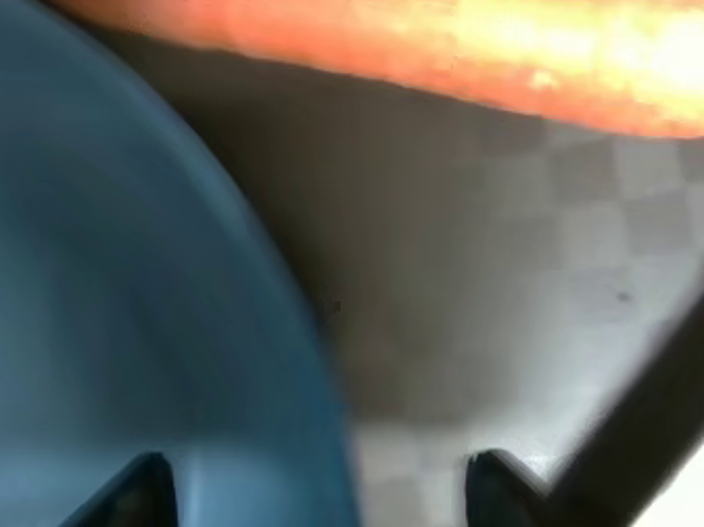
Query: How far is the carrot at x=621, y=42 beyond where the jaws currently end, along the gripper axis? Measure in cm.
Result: Close to 3.9 cm.
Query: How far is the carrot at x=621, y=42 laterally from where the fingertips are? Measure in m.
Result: I'd say 0.048 m right.
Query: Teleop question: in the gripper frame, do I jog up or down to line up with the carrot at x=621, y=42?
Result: It's up.
